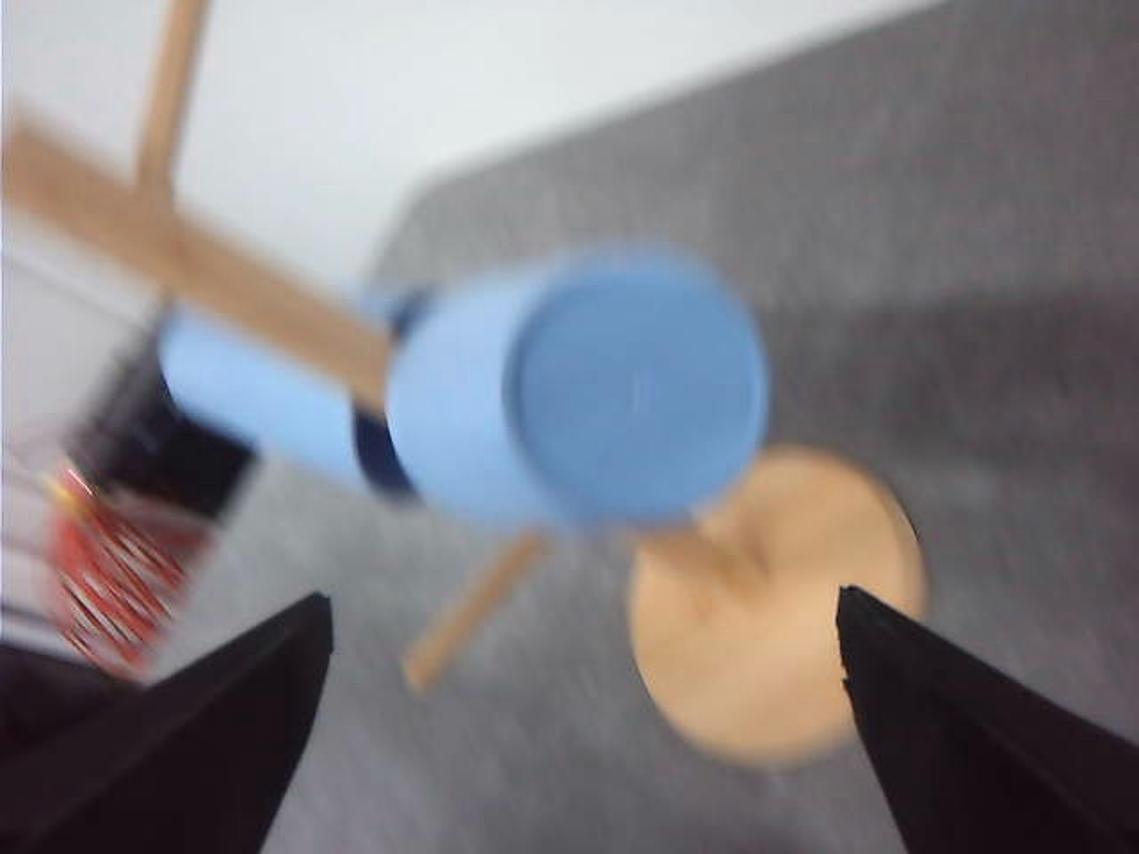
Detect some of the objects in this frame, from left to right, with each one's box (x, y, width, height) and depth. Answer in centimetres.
wooden stick: [4, 125, 388, 291], 20.4 cm
wooden stick: [135, 0, 73, 196], 21.4 cm
blue cylinder: [158, 294, 260, 193], 29.6 cm
blue cylinder: [388, 249, 379, 283], 16.2 cm
wooden stick: [402, 532, 146, 160], 27.7 cm
round wooden disc: [630, 447, 295, 318], 36.5 cm

